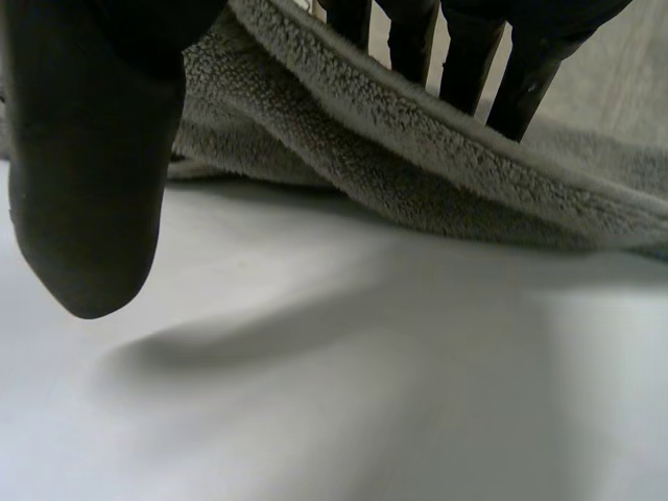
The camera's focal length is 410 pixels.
<question>Checking: how far is point [553, 113] from my camera right now?</question>
<answer>22.5 in</answer>
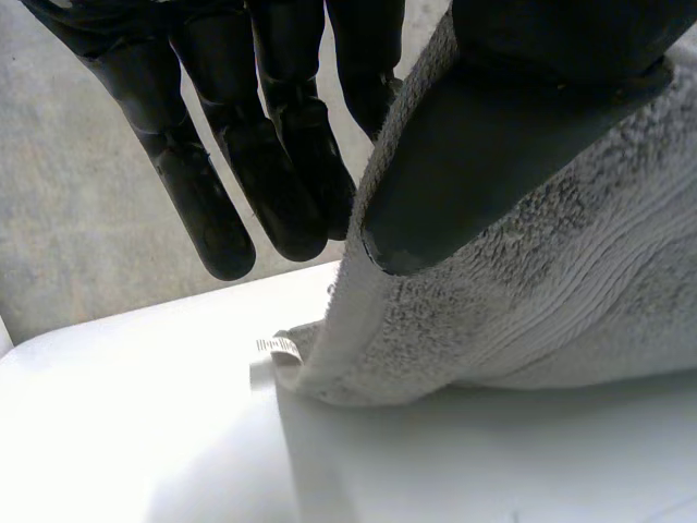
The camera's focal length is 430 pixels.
<question>Checking: how far is point [363, 487] from my camera right now?</question>
<answer>9.2 in</answer>
